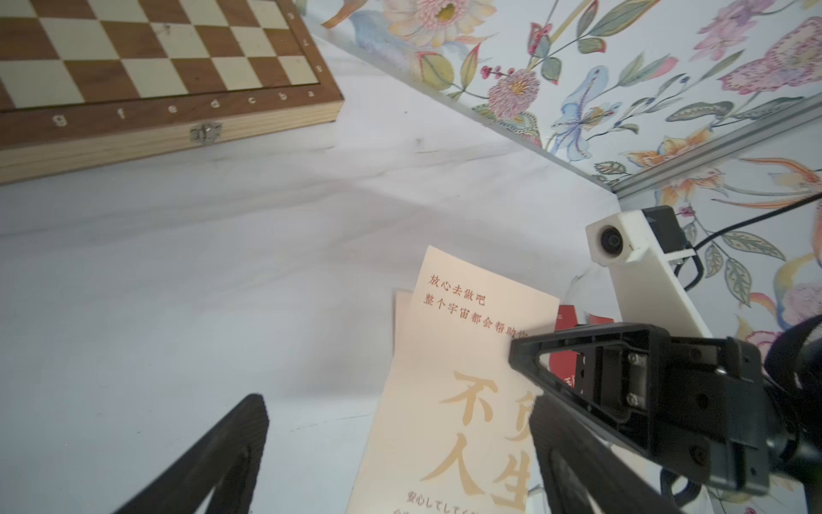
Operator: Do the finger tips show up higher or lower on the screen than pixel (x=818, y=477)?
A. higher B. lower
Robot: A.
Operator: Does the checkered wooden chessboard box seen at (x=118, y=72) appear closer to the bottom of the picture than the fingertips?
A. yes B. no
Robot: B.
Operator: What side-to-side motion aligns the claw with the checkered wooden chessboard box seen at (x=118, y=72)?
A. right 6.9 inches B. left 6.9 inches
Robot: B.
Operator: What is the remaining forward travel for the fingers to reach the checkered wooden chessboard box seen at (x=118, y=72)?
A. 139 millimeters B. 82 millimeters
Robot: A.
